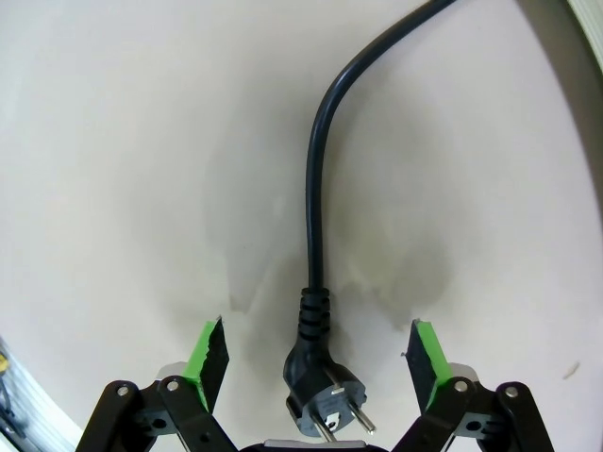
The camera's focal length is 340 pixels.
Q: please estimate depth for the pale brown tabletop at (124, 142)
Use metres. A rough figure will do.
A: 0.14 m from the camera.
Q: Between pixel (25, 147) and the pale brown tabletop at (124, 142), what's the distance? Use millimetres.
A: They're about 72 mm apart.
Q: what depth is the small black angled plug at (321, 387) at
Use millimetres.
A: It's 134 mm away.
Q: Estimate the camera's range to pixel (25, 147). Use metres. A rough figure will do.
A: About 0.14 m from the camera.
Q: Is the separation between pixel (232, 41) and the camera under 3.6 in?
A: no
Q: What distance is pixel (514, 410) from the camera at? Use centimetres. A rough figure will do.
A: Depth: 7 cm.
